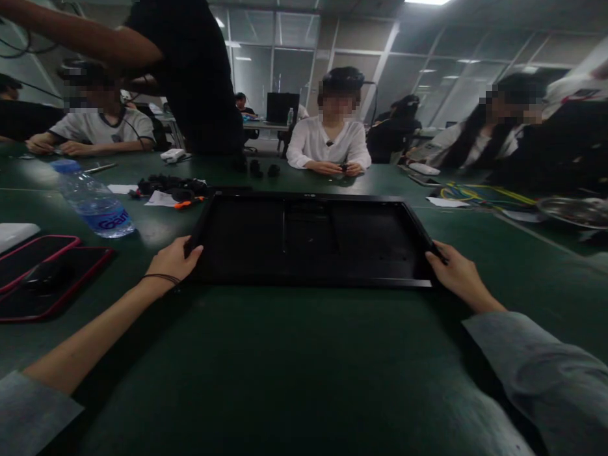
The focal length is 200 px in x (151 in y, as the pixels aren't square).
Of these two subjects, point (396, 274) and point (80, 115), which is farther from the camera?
point (80, 115)

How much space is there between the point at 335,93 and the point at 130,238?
1.196m

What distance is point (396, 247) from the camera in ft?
1.461

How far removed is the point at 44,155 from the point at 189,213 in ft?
3.591

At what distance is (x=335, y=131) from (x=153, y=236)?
45.63 inches

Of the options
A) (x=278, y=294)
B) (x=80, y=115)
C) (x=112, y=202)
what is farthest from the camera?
(x=80, y=115)

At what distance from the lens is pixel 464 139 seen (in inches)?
54.55

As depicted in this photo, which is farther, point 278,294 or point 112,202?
point 112,202

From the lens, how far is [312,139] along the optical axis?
1158 mm

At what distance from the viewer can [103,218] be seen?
0.354 m

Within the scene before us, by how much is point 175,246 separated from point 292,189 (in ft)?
1.851

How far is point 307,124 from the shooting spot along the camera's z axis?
1096 millimetres

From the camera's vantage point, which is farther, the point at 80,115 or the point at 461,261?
the point at 80,115

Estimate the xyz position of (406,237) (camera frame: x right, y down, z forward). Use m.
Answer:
(0.220, 0.027, 0.475)

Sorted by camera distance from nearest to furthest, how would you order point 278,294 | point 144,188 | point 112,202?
point 278,294 < point 112,202 < point 144,188

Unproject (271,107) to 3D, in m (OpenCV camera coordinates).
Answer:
(-0.482, -2.280, 2.844)

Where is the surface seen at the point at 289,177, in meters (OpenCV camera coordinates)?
(-0.071, -0.298, 0.904)

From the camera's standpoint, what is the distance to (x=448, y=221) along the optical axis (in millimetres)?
707

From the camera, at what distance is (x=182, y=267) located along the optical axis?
288mm

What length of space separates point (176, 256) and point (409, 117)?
9.879 ft

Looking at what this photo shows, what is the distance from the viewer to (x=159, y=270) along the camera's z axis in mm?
272

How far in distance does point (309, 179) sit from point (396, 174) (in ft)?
1.533

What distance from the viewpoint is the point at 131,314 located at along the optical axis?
0.216 m
